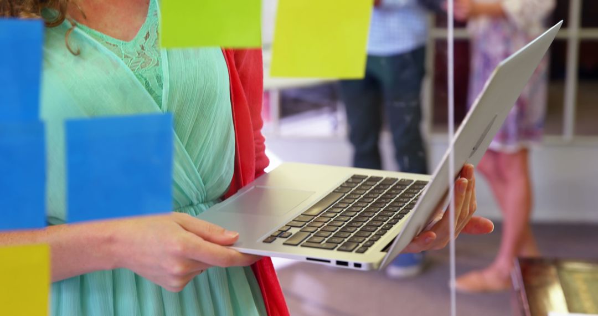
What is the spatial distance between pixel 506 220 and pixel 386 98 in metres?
0.53

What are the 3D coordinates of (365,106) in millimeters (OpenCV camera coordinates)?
(204, -158, 2166)

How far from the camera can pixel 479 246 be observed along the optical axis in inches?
95.7

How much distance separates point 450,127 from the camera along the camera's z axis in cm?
69

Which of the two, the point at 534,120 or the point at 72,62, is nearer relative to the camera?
the point at 72,62

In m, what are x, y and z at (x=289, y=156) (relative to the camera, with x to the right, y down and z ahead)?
(-0.04, -0.01, 2.75)

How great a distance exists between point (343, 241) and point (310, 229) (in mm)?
43

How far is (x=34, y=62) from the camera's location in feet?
1.46

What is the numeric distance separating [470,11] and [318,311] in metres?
0.96

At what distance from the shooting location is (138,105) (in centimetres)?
62

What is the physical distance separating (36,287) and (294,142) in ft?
7.45

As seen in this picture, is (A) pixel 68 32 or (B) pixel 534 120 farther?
(B) pixel 534 120

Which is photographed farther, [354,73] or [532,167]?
[532,167]

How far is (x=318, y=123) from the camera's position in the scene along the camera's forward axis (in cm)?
274

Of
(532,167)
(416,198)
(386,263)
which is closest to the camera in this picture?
(386,263)

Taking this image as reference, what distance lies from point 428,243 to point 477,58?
151cm

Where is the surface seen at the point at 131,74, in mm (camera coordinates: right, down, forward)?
(-143, -72, 607)

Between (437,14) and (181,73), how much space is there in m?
1.87

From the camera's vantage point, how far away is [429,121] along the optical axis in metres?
2.59

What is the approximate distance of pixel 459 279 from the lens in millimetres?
2158

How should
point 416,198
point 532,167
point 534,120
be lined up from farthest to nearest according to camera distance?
point 532,167
point 534,120
point 416,198

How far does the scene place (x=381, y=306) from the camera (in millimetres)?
2031

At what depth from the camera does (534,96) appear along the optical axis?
6.62 ft
